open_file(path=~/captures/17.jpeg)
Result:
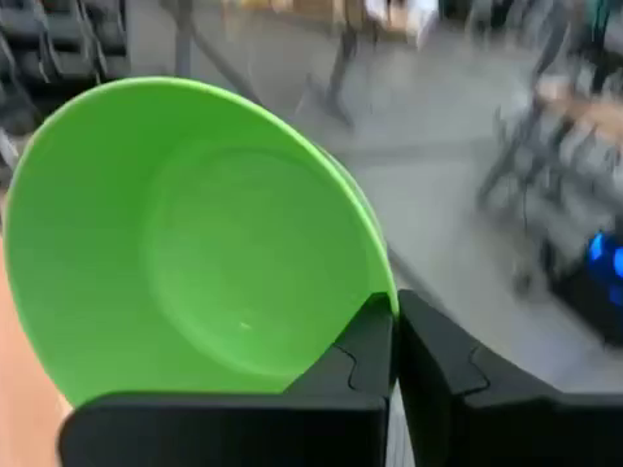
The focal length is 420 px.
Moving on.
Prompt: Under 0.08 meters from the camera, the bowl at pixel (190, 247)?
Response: no

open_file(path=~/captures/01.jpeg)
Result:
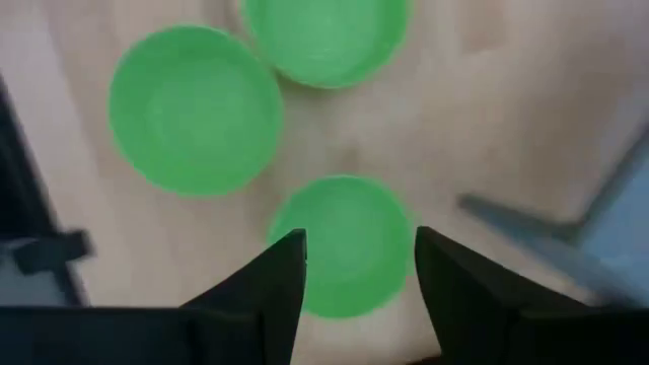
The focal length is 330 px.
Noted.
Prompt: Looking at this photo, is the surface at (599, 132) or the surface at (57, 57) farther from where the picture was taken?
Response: the surface at (599, 132)

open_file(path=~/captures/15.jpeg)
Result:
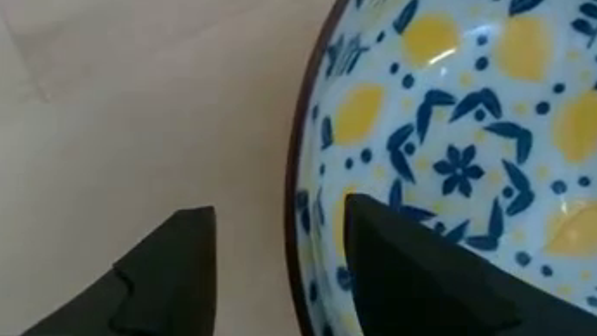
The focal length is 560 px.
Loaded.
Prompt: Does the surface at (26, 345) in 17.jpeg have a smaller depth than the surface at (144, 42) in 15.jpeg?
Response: no

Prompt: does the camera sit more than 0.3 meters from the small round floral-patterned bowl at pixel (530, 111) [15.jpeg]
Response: no

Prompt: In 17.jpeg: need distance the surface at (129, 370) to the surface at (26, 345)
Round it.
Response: roughly 0.5 meters

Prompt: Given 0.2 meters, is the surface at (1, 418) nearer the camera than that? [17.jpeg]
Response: no

